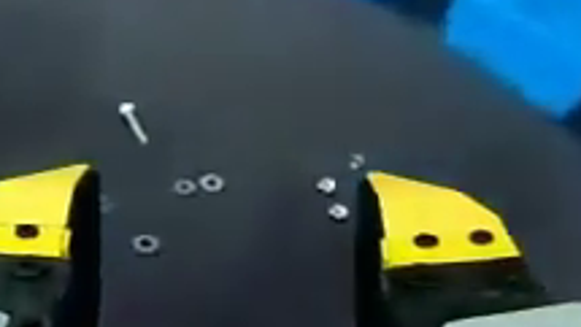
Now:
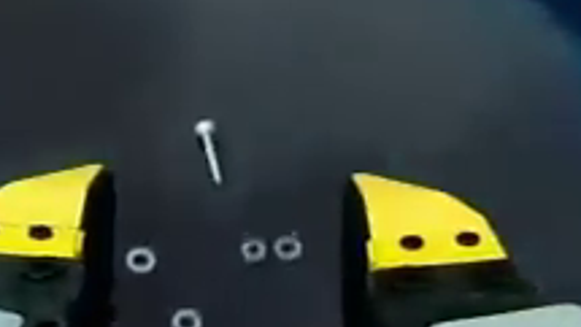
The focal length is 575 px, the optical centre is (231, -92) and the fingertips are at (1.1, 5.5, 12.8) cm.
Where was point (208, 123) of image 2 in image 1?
[130, 105]
